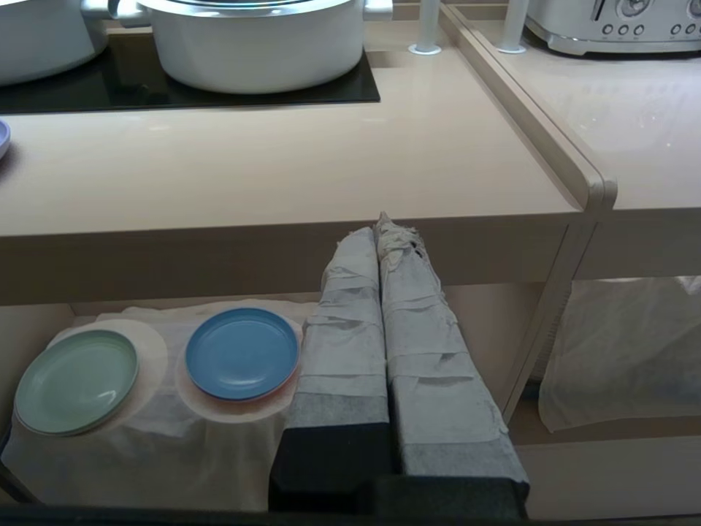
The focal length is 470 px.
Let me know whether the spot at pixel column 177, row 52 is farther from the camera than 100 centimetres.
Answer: No
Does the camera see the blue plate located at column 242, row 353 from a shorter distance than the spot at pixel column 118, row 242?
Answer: No
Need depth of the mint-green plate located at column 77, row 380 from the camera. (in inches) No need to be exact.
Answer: 30 inches
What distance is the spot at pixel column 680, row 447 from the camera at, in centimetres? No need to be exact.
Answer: 82 centimetres
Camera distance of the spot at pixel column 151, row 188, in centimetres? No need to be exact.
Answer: 47 centimetres
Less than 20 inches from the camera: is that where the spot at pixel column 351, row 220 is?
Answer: Yes
